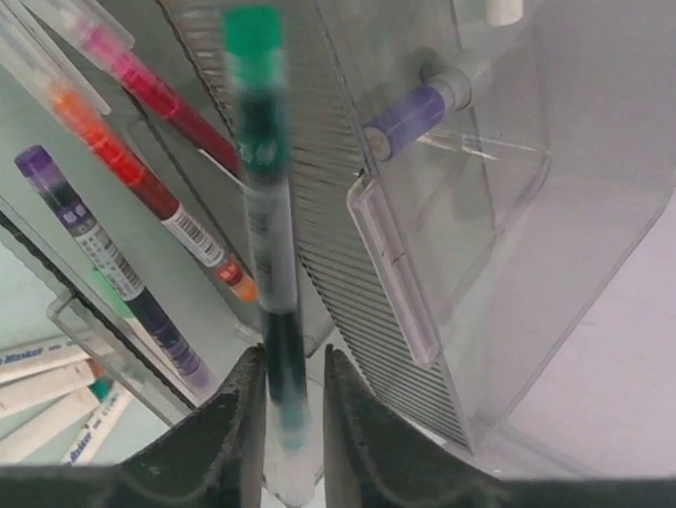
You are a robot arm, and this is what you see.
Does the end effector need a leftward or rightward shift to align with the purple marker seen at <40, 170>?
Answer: left
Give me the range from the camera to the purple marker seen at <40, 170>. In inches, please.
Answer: approximately 6.4 inches
